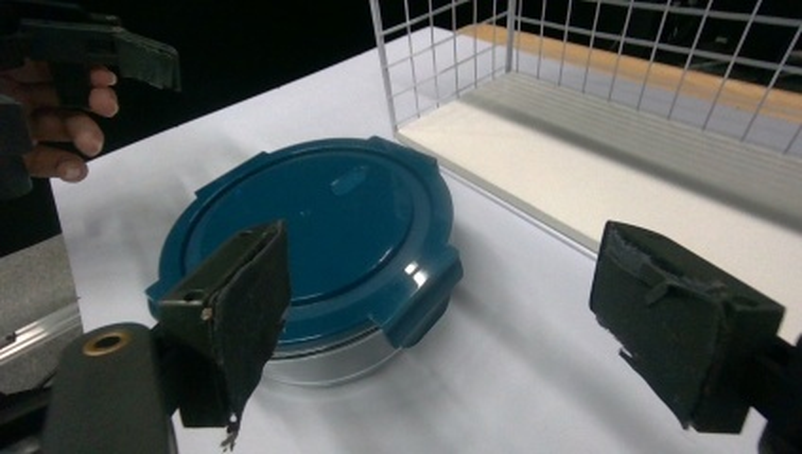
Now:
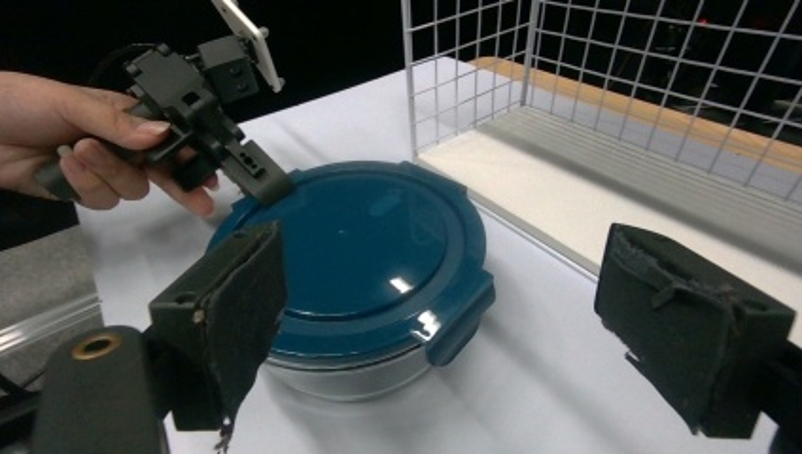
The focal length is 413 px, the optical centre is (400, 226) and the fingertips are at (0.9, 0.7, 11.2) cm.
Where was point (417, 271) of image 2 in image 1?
[379, 249]
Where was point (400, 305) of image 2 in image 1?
[359, 286]
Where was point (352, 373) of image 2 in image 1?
[312, 359]
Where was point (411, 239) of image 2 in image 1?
[375, 216]
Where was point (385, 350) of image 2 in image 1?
[344, 333]
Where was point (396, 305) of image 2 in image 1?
[356, 286]
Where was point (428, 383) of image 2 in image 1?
[400, 364]
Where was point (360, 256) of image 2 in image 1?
[321, 237]
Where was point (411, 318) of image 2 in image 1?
[370, 299]
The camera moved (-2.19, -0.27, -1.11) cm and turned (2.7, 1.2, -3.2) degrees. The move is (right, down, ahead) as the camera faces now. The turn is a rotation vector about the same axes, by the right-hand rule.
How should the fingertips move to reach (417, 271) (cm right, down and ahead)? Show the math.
Same point in image 1: (379, 249)
Lens distortion: small
With the camera's turn undone = (379, 249) rotated by (-2.7, -1.2, 3.2) degrees = (368, 267)
Disparity in x = 368 - 417 = -49 px
Pixels from centre = 368 - 400 = -32 px
Depth = (focal length * move right - pixels from centre * move ahead) / disparity = (413 * (-2.19) - (-32) * (-1.11)) / (-49) = (-904.47 - 35.52) / (-49) = -939.99 / (-49) = 19.2 cm
Right of the camera = (x - centre x) * depth / focal length = (417 - 400) * 19.2 / 413 = 0.8 cm
Down from the camera = (y - centre y) * depth / focal length = (271 - 226) * 19.2 / 413 = 2.1 cm
Offset = (right, down, depth) - fingertips = (0.8, 2.1, 19.2) - (0.9, 0.7, 11.2) = (-0.1, 1.4, 8.0) cm
Between the fingers? no
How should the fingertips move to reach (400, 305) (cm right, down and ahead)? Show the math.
Same point in image 1: (359, 286)
Lens distortion: small
With the camera's turn undone = (359, 286) rotated by (-2.7, -1.2, 3.2) degrees = (346, 304)
Disparity in x = 346 - 400 = -54 px
Pixels from centre = 346 - 400 = -54 px
Depth = (focal length * move right - pixels from centre * move ahead) / disparity = (413 * (-2.19) - (-54) * (-1.11)) / (-54) = (-904.47 - 59.94) / (-54) = -964.41 / (-54) = 17.9 cm
Right of the camera = (x - centre x) * depth / focal length = (400 - 400) * 17.9 / 413 = 0.0 cm
Down from the camera = (y - centre y) * depth / focal length = (305 - 226) * 17.9 / 413 = 3.4 cm
Offset = (right, down, depth) - fingertips = (0.0, 3.4, 17.9) - (0.9, 0.7, 11.2) = (-0.9, 2.7, 6.7) cm
Between the fingers? no
